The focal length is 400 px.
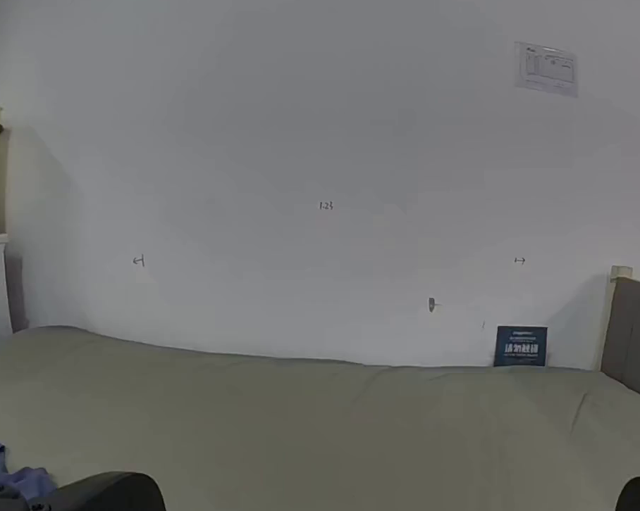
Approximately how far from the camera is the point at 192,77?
47.68 inches

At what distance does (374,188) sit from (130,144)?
33.10 inches

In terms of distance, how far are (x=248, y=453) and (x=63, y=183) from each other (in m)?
1.233

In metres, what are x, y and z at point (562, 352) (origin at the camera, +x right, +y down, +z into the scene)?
(0.792, 0.320, 1.128)

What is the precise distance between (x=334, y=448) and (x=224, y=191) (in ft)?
2.748

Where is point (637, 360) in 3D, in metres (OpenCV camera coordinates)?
(0.844, 0.278, 0.816)

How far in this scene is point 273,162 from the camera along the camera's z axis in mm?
1202

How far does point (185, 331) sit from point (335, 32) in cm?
106.5

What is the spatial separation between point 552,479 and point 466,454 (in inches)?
6.70

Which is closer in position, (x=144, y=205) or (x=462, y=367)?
(x=462, y=367)

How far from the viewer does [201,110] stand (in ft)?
3.994

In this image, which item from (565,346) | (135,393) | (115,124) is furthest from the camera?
(115,124)

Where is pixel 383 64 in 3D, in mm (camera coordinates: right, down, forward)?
(174, -585, 1127)

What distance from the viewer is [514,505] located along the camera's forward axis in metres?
0.490

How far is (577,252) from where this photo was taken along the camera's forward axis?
109.6 cm

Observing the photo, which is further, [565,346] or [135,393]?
[565,346]

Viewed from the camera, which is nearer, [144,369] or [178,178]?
[144,369]

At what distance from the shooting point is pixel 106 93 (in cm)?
126.2

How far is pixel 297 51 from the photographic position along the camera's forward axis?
1.158m

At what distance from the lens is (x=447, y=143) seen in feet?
3.693

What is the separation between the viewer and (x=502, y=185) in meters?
1.114

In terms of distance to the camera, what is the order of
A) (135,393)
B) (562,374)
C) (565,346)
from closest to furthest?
1. (135,393)
2. (562,374)
3. (565,346)

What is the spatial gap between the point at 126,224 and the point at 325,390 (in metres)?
0.875
